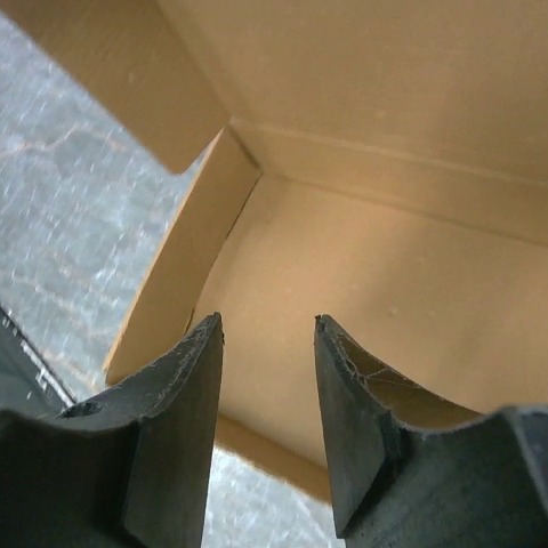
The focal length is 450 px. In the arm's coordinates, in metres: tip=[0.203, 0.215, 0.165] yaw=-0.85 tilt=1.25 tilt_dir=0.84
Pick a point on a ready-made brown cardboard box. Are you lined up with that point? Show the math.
Ready-made brown cardboard box: pixel (418, 176)
Going straight down, the gripper lands at: (345, 377)
Gap right in the image ~ 0.058 m
Gap up in the image ~ 0.106 m
Image right, in the arm's axes = (cos(yaw), sin(yaw)) = (cos(-0.85), sin(-0.85)) = (0.660, -0.751)
Image up, in the arm's axes = (-sin(yaw), cos(yaw)) = (0.751, 0.660)
Move = gap right * image right + gap up * image up = 0.058 * (0.660, -0.751) + 0.106 * (0.751, 0.660) = (0.118, 0.026) m
Goal = tip + move = (0.203, 0.215) + (0.118, 0.026) = (0.321, 0.241) m
Distance to move = sqrt(0.118**2 + 0.026**2) = 0.121 m
Lined up (within 0.02 m)? 0.121 >= 0.02, so no
